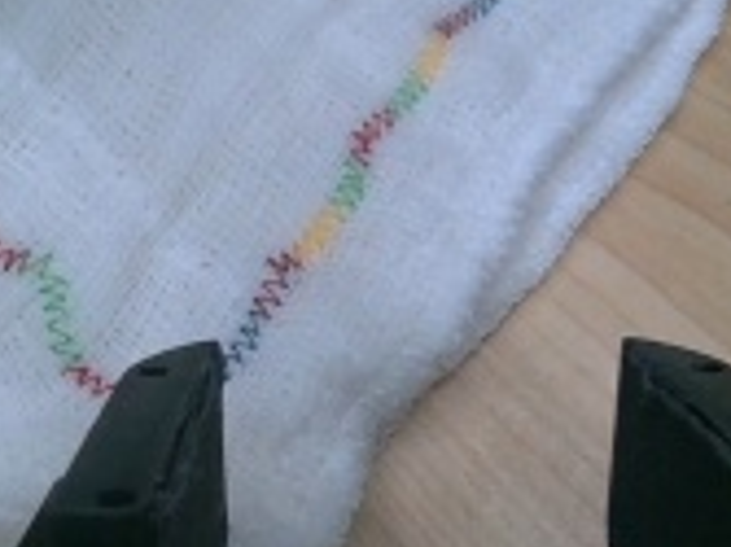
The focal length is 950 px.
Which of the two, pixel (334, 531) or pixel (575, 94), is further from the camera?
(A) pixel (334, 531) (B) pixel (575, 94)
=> (B)
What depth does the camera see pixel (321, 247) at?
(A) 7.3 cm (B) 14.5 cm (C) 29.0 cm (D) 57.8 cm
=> (B)
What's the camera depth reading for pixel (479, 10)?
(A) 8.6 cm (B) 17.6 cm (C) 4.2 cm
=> (B)
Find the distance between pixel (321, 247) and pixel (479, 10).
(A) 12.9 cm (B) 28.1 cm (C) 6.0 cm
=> (C)
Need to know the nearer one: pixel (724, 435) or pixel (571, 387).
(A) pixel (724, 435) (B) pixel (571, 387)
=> (A)
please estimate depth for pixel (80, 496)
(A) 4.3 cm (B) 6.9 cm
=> (B)
